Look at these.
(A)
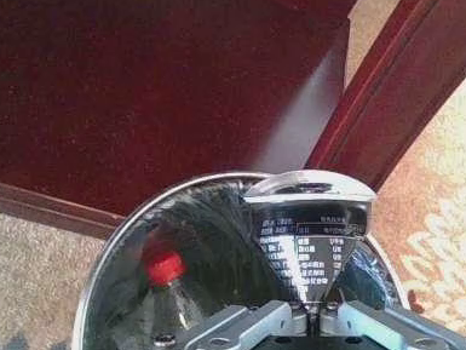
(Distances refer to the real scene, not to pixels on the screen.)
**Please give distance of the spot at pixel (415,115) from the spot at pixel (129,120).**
approximately 35.1 centimetres

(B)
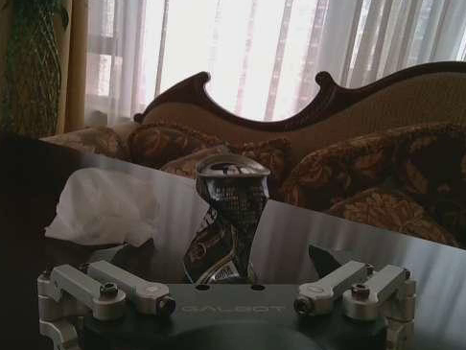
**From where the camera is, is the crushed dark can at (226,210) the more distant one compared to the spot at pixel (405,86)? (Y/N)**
N

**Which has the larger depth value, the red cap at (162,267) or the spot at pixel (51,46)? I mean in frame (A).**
the spot at pixel (51,46)

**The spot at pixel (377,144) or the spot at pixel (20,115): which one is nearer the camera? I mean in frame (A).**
the spot at pixel (377,144)

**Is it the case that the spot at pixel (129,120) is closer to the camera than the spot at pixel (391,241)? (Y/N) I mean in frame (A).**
Y

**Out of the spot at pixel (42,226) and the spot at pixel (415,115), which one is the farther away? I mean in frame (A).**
the spot at pixel (42,226)

